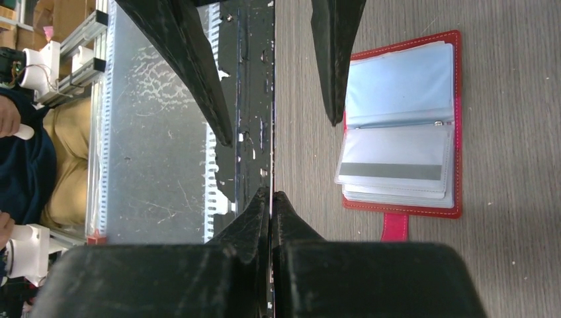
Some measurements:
### Give me the direct distance from the surface at 530,91 to the surface at 230,105. Give it in centimeters. No need to be exact.
32 centimetres

### What's the z-distance of the surface at 113,146 from the camera (centimeters)? No need to be exact.
62 centimetres

### What distance separates the surface at 530,91 from the camera (centimeters)? No need to be exact.
21 centimetres

### Tell me which of the surface at 230,105 and the surface at 389,139 is more distant from the lens.
The surface at 230,105

### Checking: how far is the surface at 528,284 from the surface at 113,146 (centimeters)? No need to be exact.
69 centimetres

### For my depth test, please say which of the surface at 528,284 and the surface at 13,143 is the farther object.
The surface at 13,143

### For this image, determine the depth of the surface at 433,167. Give it in centimeters. No need to be exact.
23 centimetres

### How far off is the surface at 433,167 from the surface at 13,143 (centimeters)? No need to be exact.
106 centimetres

